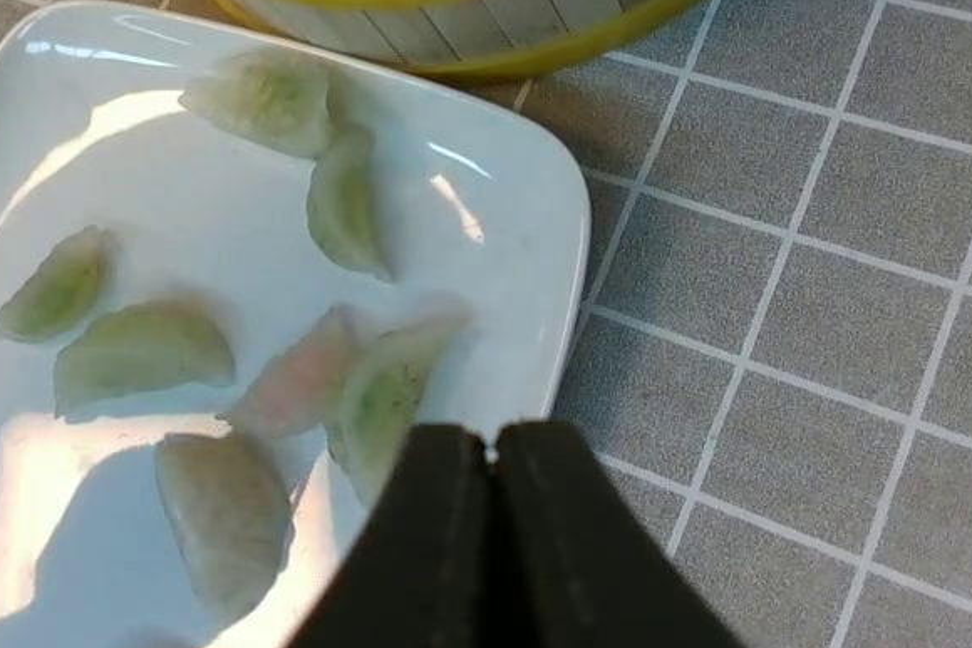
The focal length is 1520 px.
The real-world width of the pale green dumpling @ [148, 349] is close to 3 cm.
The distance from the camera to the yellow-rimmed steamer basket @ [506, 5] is 44 cm.
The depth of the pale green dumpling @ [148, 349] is 48 cm.
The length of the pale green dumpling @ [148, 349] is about 6 cm.
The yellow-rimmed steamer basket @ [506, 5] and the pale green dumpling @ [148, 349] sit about 16 cm from each other.
